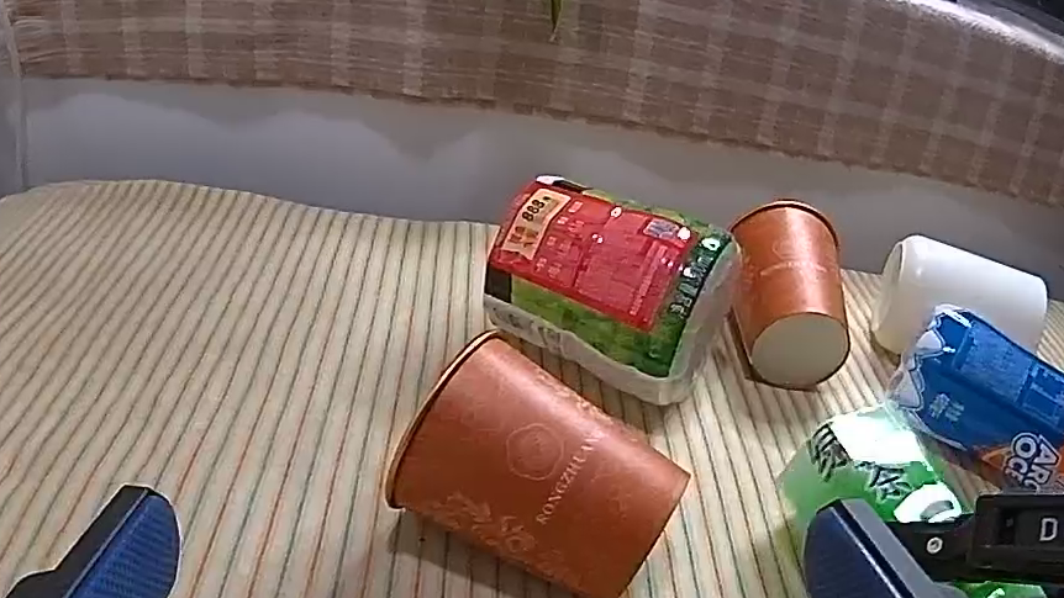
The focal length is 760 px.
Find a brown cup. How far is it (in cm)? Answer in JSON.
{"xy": [504, 453], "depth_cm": 22.7}
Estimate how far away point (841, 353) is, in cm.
34.5
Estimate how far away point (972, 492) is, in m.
0.308
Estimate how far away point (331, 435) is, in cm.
29.9
